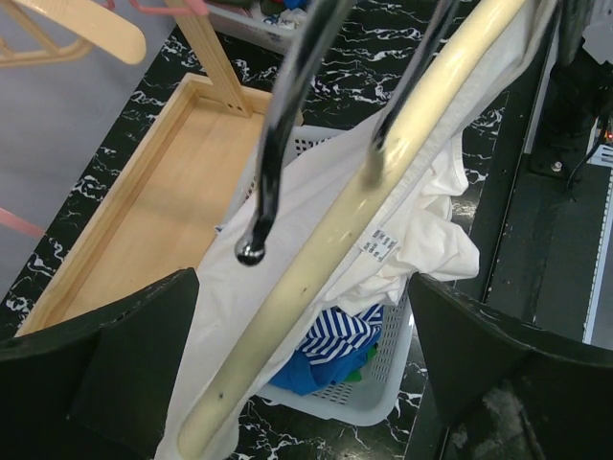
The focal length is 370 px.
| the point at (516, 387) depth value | 0.073 m |
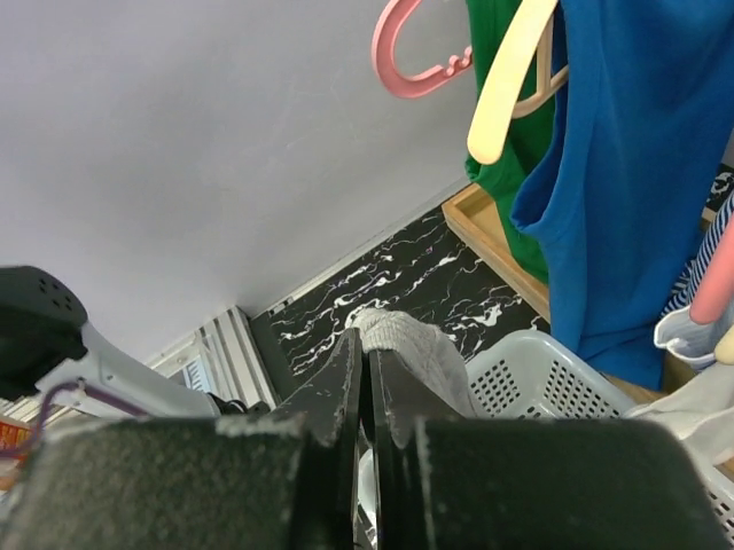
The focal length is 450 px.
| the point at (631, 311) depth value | 0.467 m |
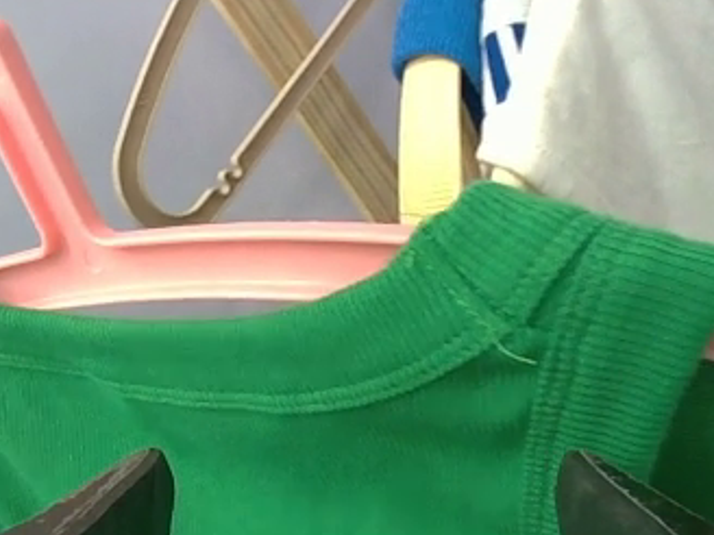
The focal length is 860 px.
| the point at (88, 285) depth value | 0.205 m |
